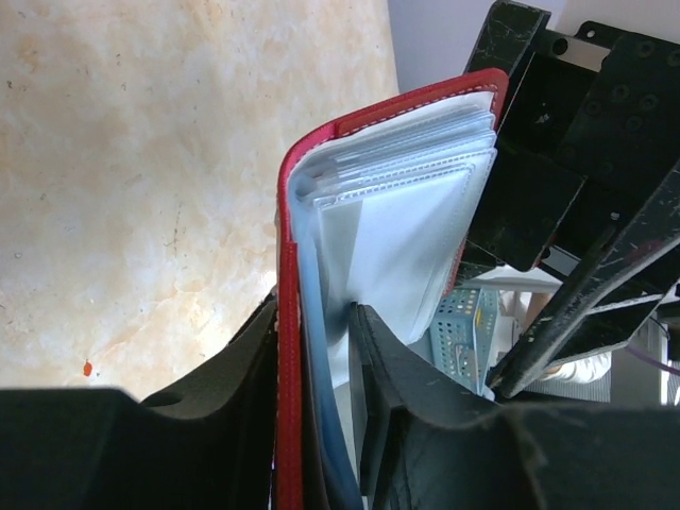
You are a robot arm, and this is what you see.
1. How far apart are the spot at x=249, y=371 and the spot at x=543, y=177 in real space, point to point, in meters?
0.150 meters
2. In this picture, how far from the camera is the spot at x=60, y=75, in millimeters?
207 millimeters
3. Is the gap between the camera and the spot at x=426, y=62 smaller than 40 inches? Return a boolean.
true
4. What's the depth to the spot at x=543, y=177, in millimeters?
188 millimeters
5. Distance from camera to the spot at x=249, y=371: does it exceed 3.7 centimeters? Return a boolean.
true
